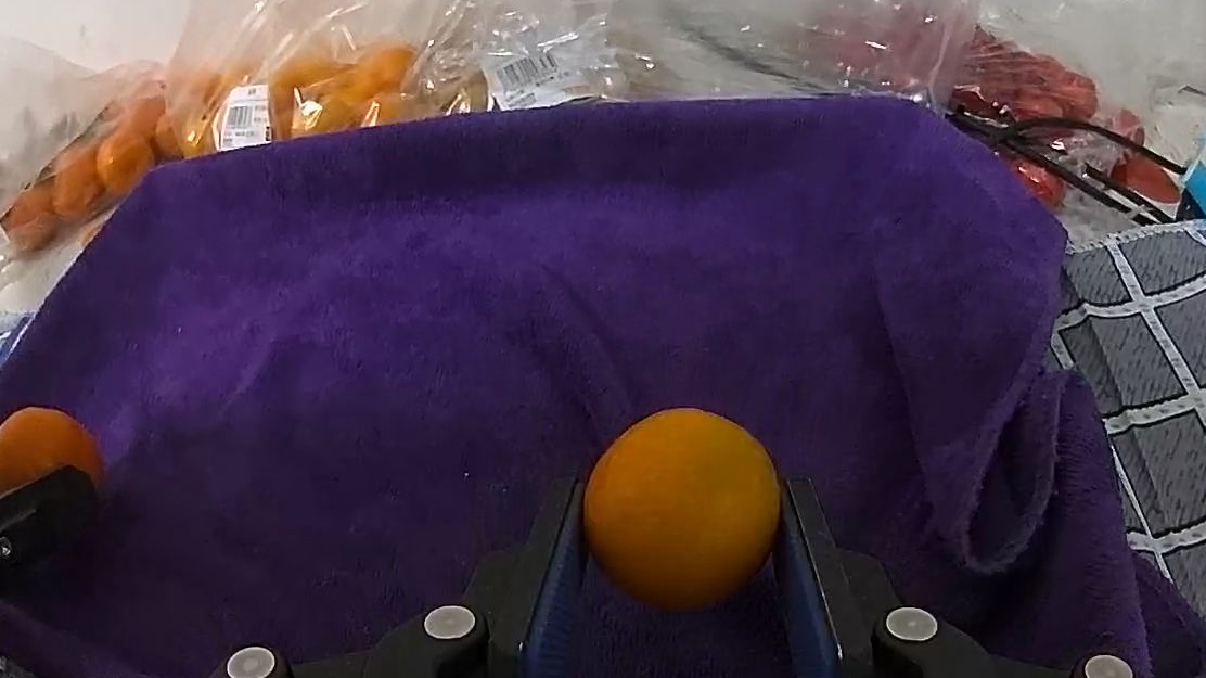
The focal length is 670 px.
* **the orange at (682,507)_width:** 0.03 m.
